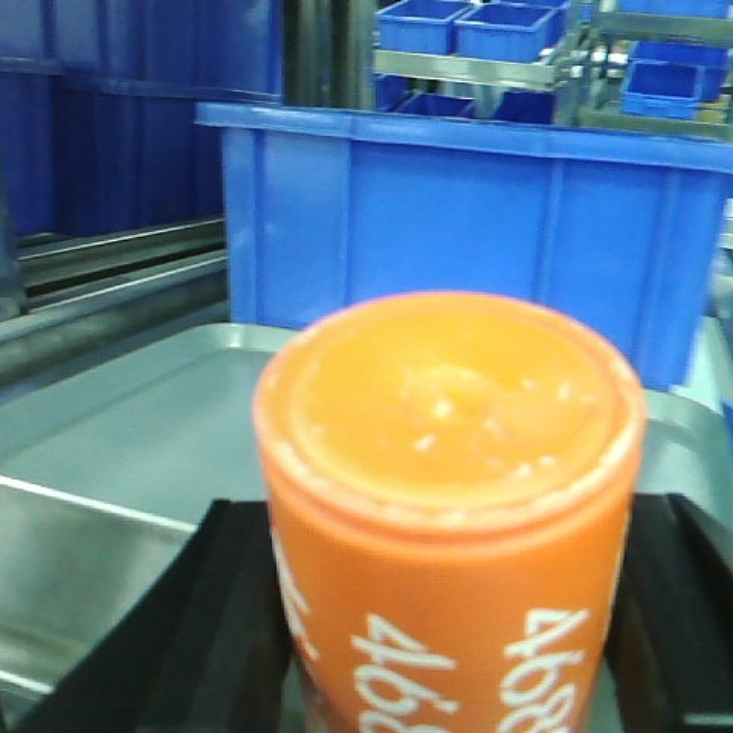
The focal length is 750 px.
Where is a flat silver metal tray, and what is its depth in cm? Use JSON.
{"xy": [133, 435], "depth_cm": 39.5}
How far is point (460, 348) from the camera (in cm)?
9.3
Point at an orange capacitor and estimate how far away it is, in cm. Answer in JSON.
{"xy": [449, 504], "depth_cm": 7.3}
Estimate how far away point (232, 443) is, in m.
0.394
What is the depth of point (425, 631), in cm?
7.7
